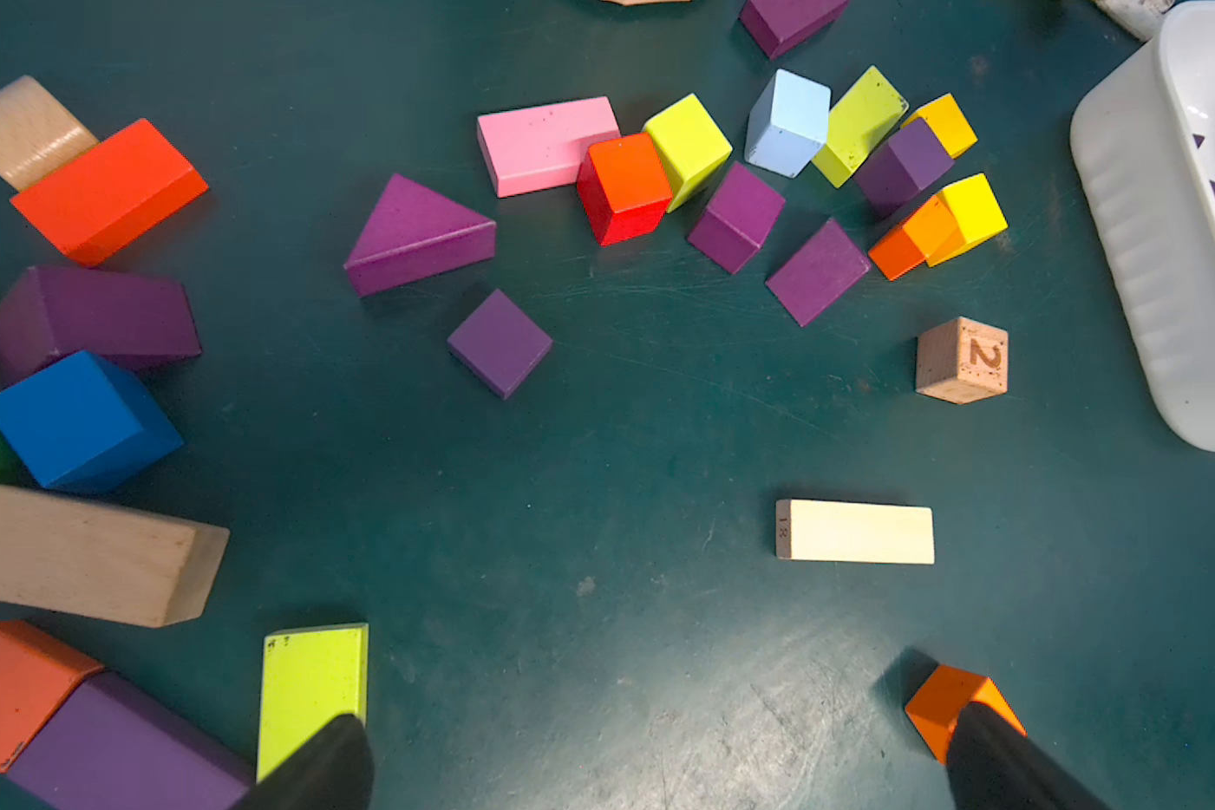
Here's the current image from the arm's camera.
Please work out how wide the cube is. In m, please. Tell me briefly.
Something like 0.032 m.
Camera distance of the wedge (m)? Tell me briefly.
Around 0.216 m.
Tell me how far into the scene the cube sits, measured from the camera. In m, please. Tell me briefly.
The camera is 0.231 m from the cube.
